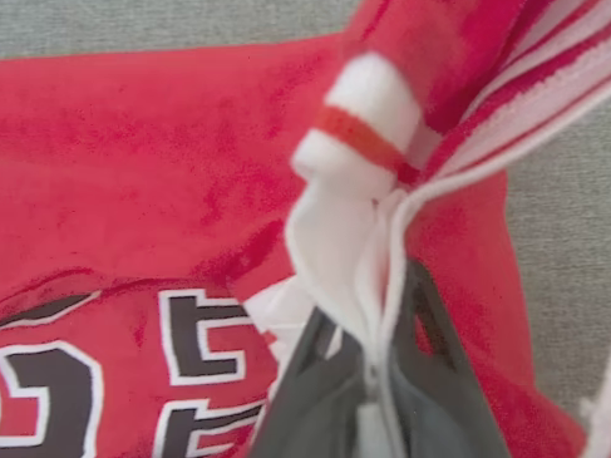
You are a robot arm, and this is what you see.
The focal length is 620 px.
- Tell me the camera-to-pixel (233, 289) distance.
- The distance between the lens and pixel (233, 289) is 17.4 cm.
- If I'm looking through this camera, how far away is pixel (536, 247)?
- Pixel (536, 247) sits 17.1 cm from the camera.
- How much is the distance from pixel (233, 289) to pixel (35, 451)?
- The direct distance between pixel (233, 289) and pixel (35, 451) works out to 6.6 cm.
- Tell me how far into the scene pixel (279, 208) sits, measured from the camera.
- Pixel (279, 208) sits 17.6 cm from the camera.
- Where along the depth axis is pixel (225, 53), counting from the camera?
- Pixel (225, 53) sits 19.8 cm from the camera.
